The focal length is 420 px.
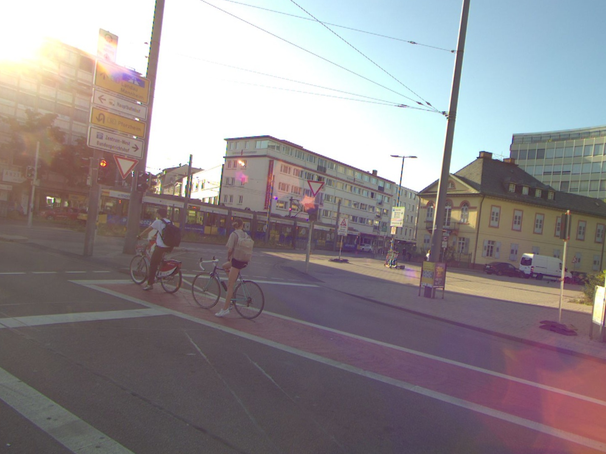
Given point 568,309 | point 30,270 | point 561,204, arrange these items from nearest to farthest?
point 30,270 → point 568,309 → point 561,204

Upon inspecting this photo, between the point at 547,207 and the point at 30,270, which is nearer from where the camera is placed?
the point at 30,270

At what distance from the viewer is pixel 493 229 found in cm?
4950

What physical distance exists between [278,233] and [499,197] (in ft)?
88.3

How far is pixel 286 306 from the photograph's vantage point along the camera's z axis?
9.67 meters

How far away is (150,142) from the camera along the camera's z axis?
15623 mm

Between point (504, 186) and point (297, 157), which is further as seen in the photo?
point (297, 157)

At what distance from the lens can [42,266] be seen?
1097 cm

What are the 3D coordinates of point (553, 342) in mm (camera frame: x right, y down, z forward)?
(5534, 2454, 8677)

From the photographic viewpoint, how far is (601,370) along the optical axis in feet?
23.0

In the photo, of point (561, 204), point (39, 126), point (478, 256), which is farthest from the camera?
point (561, 204)

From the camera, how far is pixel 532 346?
8.46 metres

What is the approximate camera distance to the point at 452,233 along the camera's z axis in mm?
51638

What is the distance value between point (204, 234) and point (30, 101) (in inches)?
1091

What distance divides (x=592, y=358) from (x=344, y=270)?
1656 cm

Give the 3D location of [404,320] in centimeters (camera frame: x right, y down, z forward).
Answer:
(244, 216, 972)

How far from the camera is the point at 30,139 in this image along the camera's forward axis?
43.3 meters

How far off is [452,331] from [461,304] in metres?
4.81

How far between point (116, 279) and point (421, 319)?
7466 mm

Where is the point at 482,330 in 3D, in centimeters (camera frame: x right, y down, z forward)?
(425, 237, 945)

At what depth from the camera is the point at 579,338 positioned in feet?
31.3

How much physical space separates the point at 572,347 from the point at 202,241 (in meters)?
26.8

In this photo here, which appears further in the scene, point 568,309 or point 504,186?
point 504,186
